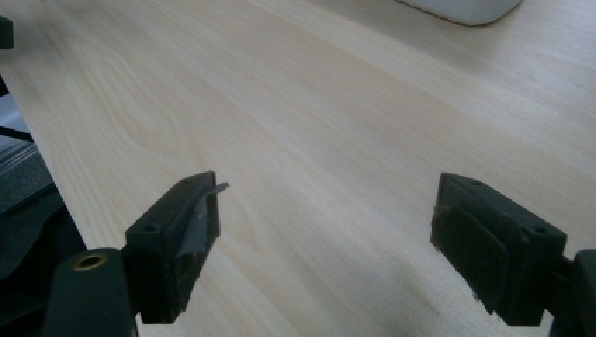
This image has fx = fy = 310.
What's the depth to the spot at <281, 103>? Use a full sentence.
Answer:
From the viewpoint of this photo, the spot at <281, 103> is 18.8 centimeters away.
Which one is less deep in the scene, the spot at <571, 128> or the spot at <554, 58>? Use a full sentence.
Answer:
When the spot at <571, 128> and the spot at <554, 58> are compared by distance to the camera, the closer is the spot at <571, 128>.
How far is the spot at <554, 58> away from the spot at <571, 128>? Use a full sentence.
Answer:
The distance separating the spot at <554, 58> and the spot at <571, 128> is roughly 5.4 centimeters.
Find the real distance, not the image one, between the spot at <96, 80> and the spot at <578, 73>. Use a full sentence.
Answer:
The actual distance between the spot at <96, 80> and the spot at <578, 73> is close to 31.4 centimeters.
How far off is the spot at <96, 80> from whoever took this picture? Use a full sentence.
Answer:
The range from the camera to the spot at <96, 80> is 22.8 centimeters.
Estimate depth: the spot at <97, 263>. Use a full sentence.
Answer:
In this image, the depth of the spot at <97, 263> is roughly 6.2 centimeters.
